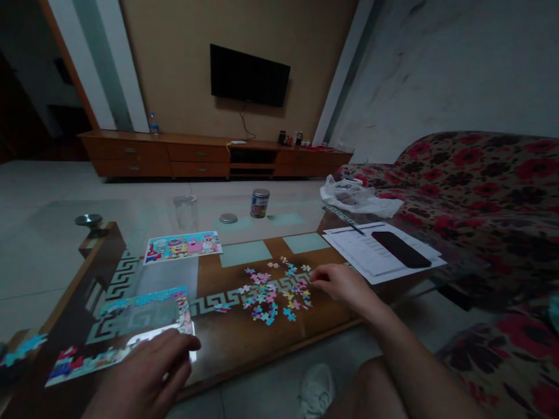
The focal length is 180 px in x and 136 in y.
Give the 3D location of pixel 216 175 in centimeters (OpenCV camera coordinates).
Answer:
(-59.7, -42.9, 168.4)

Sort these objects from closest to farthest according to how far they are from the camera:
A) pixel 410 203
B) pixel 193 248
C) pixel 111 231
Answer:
pixel 193 248 → pixel 111 231 → pixel 410 203

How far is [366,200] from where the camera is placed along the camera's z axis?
742 millimetres

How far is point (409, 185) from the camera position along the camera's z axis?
131.6 centimetres

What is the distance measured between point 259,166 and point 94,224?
58.53 inches

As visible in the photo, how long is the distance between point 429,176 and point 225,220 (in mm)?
1477

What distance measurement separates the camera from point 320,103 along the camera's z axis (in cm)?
199.0

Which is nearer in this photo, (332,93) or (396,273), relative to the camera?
(396,273)

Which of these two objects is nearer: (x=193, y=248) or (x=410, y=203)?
(x=193, y=248)

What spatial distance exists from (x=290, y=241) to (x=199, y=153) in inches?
56.34

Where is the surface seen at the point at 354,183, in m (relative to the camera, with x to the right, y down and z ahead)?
(0.291, -0.135, 0.711)

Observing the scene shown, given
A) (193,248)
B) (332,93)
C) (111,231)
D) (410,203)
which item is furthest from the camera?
(332,93)

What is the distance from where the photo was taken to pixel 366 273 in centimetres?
43.7

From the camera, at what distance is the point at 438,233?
869 millimetres

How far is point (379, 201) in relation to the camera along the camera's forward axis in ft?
2.440

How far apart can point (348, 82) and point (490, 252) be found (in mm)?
2223

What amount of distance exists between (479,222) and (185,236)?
42.88 inches

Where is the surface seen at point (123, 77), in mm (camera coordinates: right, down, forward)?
(-1078, -1210, 1205)

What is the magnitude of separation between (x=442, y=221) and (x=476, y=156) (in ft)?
2.346

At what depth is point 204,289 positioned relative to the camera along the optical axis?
25.65 inches

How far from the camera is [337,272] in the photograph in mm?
298

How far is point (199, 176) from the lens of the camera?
1.659 m
